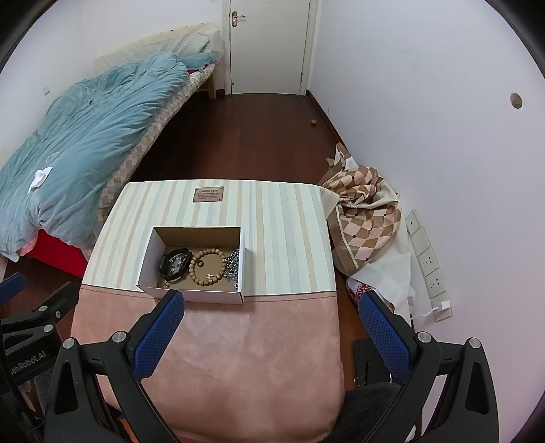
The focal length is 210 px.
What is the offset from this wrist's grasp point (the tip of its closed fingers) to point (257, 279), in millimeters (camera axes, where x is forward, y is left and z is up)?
(257, 27, -52)

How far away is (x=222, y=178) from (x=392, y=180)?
92.1 centimetres

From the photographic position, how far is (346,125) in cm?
126.2

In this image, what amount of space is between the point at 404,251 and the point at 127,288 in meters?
0.92

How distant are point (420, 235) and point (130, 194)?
0.99 metres

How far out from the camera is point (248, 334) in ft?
1.07

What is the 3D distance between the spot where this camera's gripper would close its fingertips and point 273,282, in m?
0.26

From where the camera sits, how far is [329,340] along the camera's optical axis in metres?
0.33

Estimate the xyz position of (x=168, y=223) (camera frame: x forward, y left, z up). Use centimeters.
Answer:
(44.6, 23.7, 2.0)

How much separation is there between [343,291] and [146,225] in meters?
0.76

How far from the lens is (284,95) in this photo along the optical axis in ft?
6.73

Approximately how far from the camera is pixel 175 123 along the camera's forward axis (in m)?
1.60

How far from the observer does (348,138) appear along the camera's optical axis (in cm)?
125.7

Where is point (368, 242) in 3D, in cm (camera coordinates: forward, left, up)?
(72.9, -36.6, -4.0)

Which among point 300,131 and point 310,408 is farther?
point 300,131

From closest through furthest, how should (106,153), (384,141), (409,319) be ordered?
(106,153) < (409,319) < (384,141)

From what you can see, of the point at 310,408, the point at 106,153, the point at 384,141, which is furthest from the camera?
the point at 384,141

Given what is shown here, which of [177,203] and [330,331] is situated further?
[177,203]

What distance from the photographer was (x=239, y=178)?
119.5 cm

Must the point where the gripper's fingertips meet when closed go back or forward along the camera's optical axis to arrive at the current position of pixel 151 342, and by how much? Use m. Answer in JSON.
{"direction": "back", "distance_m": 0.060}

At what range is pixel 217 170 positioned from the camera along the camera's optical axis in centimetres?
123.1

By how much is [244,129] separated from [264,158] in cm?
44.0

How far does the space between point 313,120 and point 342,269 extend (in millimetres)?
1396

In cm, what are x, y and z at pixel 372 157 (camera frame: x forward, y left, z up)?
(99.3, -54.7, 40.0)

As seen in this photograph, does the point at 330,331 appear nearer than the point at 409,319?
Yes

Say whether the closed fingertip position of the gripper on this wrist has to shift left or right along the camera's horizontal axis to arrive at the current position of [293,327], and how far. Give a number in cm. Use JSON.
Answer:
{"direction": "right", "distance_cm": 3.8}

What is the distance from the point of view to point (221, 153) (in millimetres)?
1324
